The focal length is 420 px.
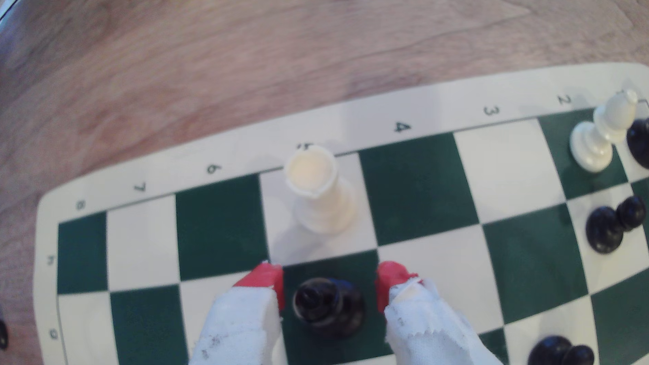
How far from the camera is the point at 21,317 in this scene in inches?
6.04

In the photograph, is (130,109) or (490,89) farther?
(130,109)

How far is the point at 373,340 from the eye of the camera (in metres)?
0.13

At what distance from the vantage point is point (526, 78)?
158 mm

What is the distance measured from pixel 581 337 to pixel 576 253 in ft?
0.11

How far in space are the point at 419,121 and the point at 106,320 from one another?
153 millimetres

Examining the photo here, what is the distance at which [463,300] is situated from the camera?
13.0cm

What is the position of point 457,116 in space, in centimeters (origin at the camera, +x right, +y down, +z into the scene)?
(5.2, -2.6, 15.6)

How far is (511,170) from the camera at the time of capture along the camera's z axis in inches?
5.66

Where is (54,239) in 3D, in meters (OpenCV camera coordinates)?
(-0.136, 0.027, 0.166)

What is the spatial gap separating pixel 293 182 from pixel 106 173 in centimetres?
10.9

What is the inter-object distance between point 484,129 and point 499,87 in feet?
0.07

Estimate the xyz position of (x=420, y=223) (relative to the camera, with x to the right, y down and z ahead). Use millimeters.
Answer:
(33, 14, 142)

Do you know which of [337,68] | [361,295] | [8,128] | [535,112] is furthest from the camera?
[8,128]

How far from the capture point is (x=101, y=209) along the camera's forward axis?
0.17 metres

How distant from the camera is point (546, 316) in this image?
122 mm

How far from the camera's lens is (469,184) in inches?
5.69

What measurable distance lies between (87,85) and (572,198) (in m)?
0.25

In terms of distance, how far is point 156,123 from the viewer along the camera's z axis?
7.05 inches

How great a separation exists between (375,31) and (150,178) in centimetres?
11.8

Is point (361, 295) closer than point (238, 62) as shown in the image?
Yes

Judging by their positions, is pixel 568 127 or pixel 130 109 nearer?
pixel 568 127

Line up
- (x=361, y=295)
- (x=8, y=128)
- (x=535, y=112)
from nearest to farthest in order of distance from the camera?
1. (x=361, y=295)
2. (x=535, y=112)
3. (x=8, y=128)
